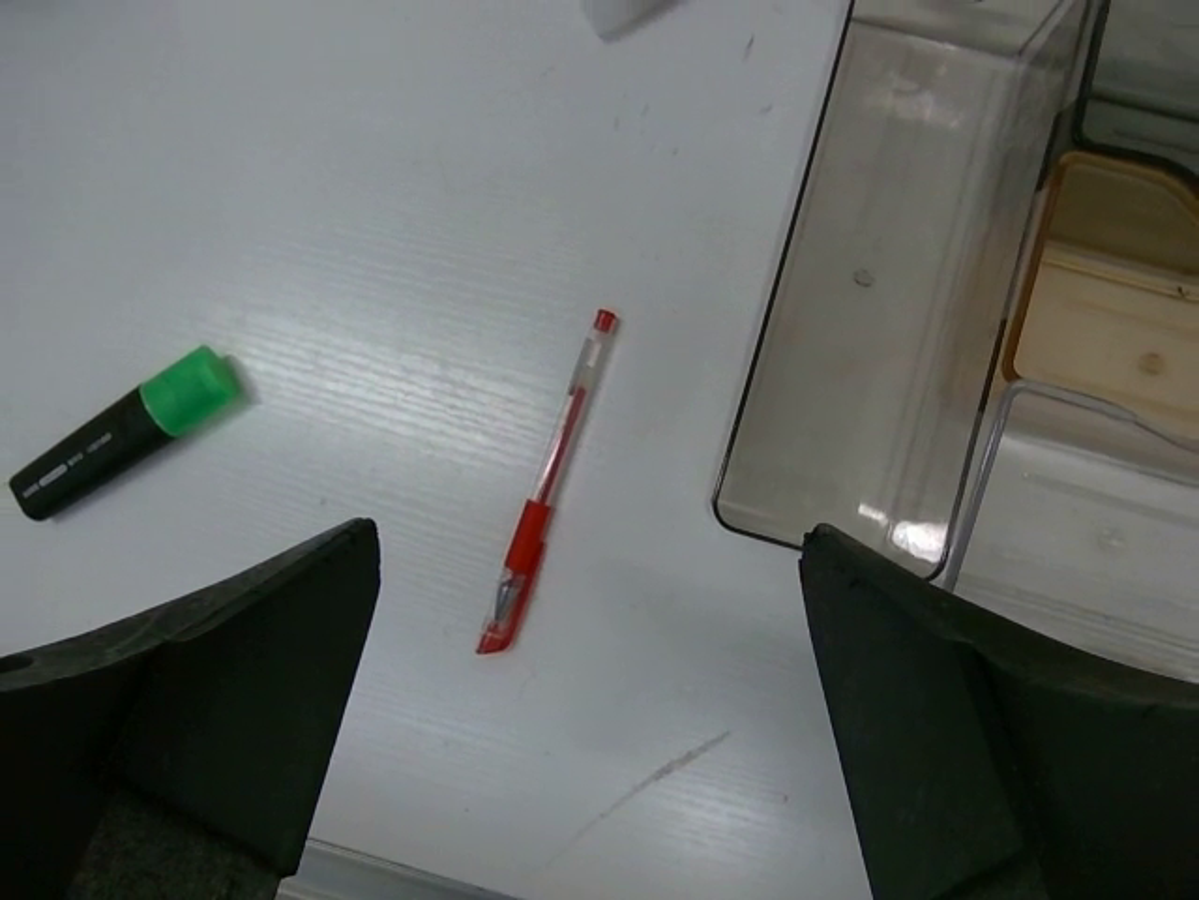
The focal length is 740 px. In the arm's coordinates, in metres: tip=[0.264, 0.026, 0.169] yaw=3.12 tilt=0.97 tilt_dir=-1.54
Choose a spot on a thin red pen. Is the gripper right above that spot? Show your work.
Thin red pen: pixel (549, 492)
Where the gripper would land: (632, 528)
Gap right in the image ≈ -0.034 m
Gap up in the image ≈ 0.014 m
Image right, in the arm's axes = (cos(yaw), sin(yaw)) = (cos(3.12), sin(3.12)) = (-1.000, 0.022)
Image up, in the arm's axes = (-sin(yaw), cos(yaw)) = (-0.022, -1.000)
Move = gap right × image right + gap up × image up = -0.034 × (-1.000, 0.022) + 0.014 × (-0.022, -1.000) = (0.034, -0.015) m
Goal = tip + move = (0.264, 0.026) + (0.034, -0.015) = (0.298, 0.011) m
Length of the move = √(0.034² + (-0.015)²) = 0.037 m
Lined up (within 0.02 m)? 0.037 ≥ 0.02, so no
